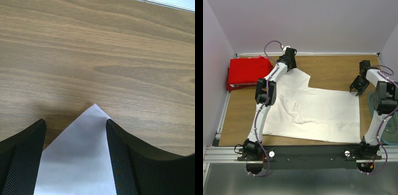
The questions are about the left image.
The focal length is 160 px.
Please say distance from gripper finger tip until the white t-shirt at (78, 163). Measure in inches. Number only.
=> 1.6
